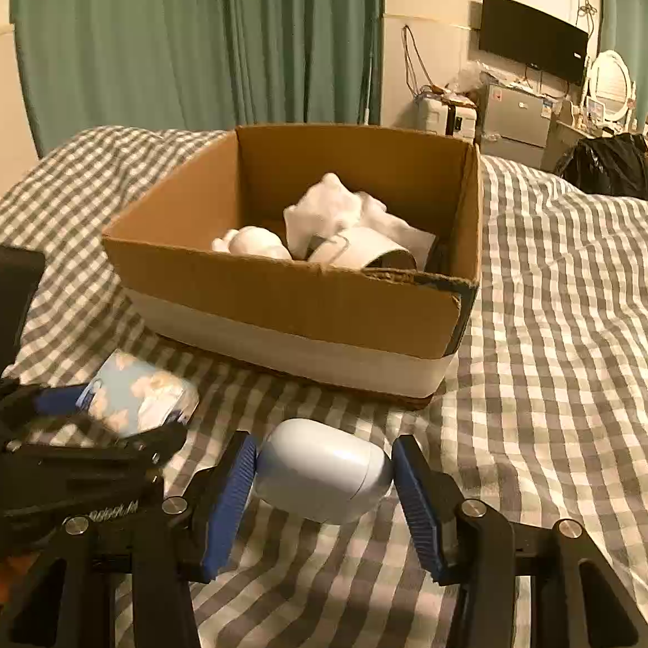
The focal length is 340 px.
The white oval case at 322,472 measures 1.8 in across.
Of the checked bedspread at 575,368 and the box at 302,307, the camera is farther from the checked bedspread.
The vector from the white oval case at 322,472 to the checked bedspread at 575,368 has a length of 7.5 in.
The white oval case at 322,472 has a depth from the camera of 4.2 in.
